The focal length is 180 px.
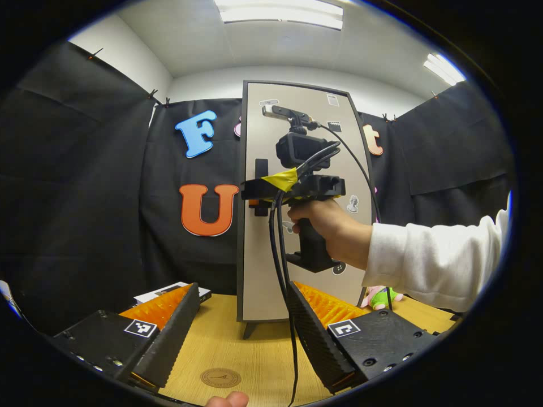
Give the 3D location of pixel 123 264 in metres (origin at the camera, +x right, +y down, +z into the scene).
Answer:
(-0.713, 0.343, 0.614)

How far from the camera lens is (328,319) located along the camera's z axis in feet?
0.29

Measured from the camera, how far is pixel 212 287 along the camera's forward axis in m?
0.79

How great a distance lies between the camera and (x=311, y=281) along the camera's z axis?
444 millimetres

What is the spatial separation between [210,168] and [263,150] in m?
0.54

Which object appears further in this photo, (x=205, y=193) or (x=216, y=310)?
(x=205, y=193)

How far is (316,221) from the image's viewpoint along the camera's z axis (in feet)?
0.77

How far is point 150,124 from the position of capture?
837mm

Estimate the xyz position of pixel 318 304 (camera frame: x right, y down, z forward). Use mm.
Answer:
(37, 83, 109)

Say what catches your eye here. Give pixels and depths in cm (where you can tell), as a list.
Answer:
- beige door [302, 275]: 44.2 cm
- round brown coaster [220, 377]

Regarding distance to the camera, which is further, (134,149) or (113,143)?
(134,149)

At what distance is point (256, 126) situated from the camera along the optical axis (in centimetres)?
45.0

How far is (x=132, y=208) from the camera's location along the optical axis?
70.9 cm

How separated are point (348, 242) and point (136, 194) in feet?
3.12

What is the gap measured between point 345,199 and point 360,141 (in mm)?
221

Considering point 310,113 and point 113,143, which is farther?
point 113,143

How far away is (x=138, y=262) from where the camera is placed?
2.313 feet

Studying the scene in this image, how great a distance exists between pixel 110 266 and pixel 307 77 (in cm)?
219.7
